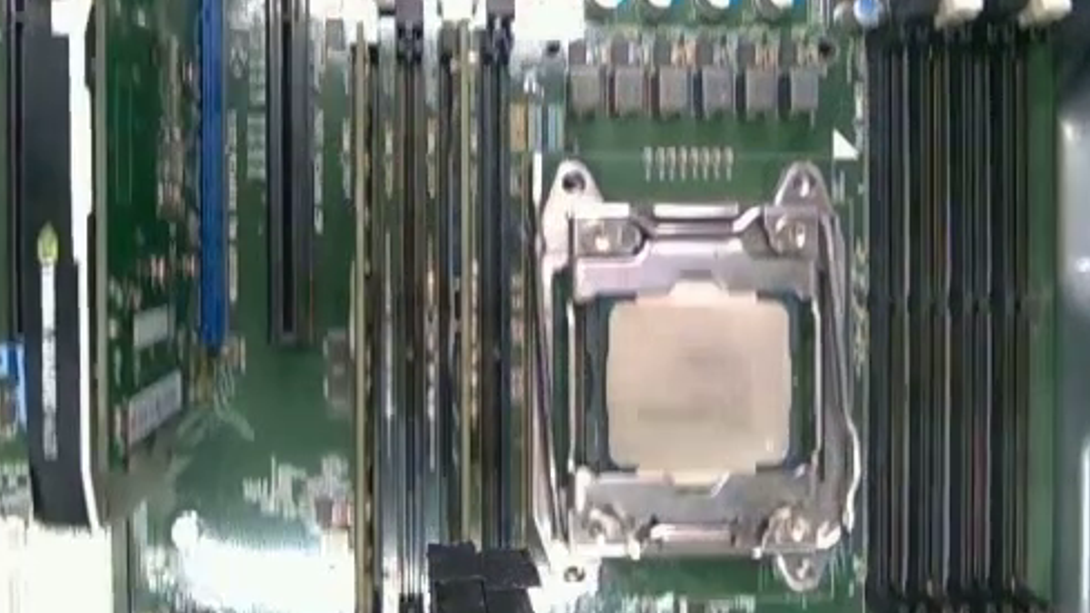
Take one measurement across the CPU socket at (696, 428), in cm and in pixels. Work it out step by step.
Physical span ≈ 8.3 cm
Opposite edges: (695, 552), (698, 203)
Span in the image = √((698 − 695)² + (552 − 203)²) = 349 px
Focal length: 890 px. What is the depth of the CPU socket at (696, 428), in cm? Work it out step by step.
Depth = focal length × physical span / span in the image = 890 × 8.3 / 349 = 21.2 cm
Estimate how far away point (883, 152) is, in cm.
20.8
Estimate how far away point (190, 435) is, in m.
0.212
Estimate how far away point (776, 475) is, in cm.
20.7
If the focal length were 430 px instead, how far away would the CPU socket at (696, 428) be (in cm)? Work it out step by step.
Depth = focal length × physical span / span in the image = 430 × 8.3 / 349 = 10.2 cm
